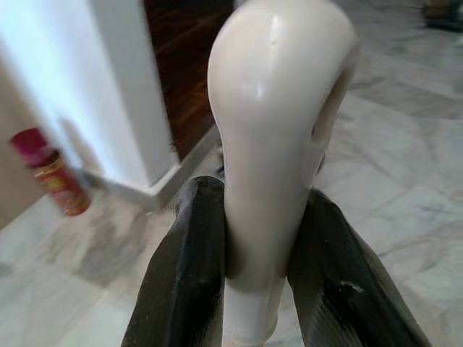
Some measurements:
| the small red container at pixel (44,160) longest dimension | 319mm |
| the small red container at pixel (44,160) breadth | 89mm |
